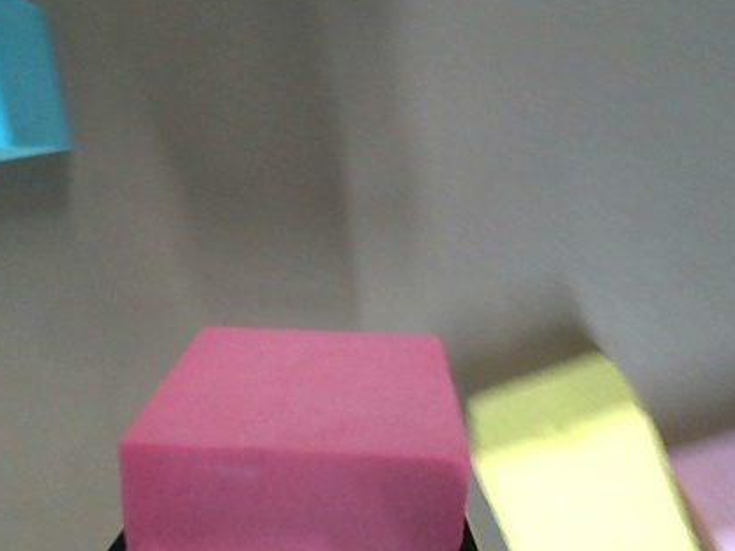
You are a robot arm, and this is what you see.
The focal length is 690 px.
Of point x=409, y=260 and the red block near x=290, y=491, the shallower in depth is the red block near x=290, y=491.
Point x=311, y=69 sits 272 mm from the camera.
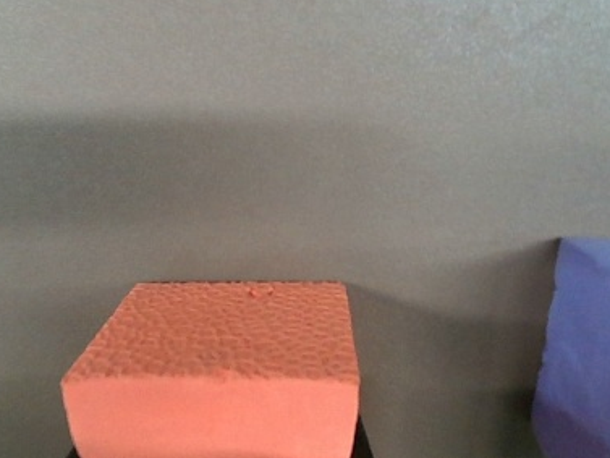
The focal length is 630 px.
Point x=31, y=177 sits 171 mm from the camera.
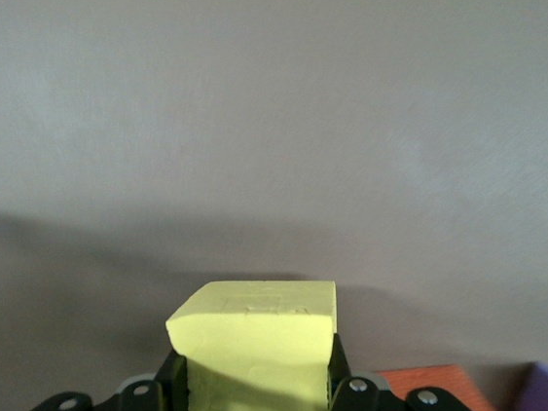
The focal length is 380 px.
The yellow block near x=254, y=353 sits 127 mm from the camera.
